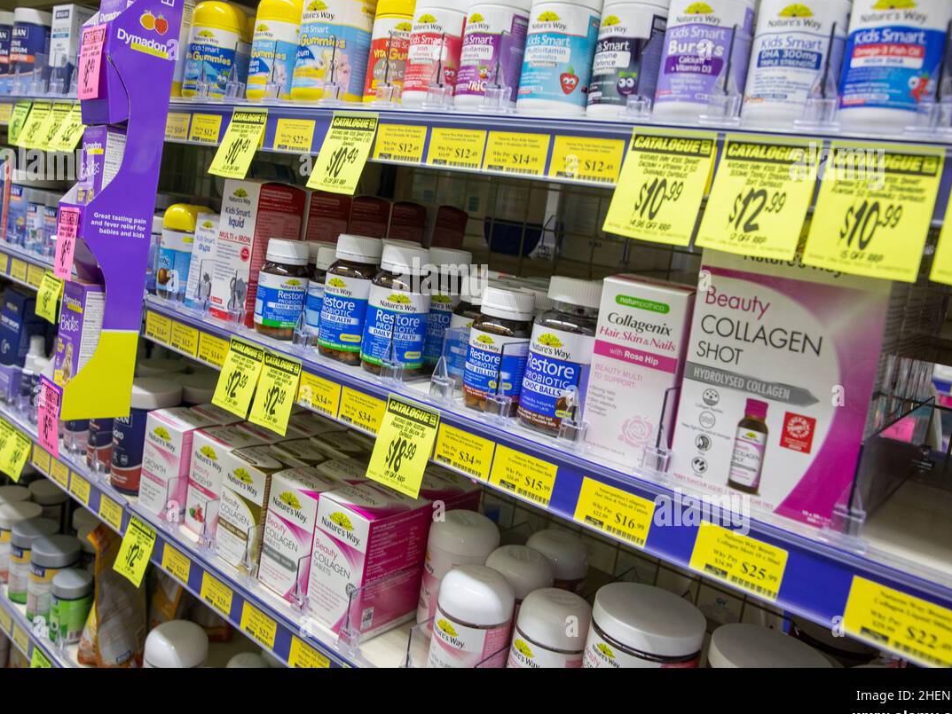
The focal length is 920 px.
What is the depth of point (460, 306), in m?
0.78
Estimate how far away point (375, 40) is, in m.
0.78
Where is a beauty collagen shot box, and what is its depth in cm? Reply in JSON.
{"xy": [781, 382], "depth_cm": 56.1}
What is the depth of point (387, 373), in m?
0.75
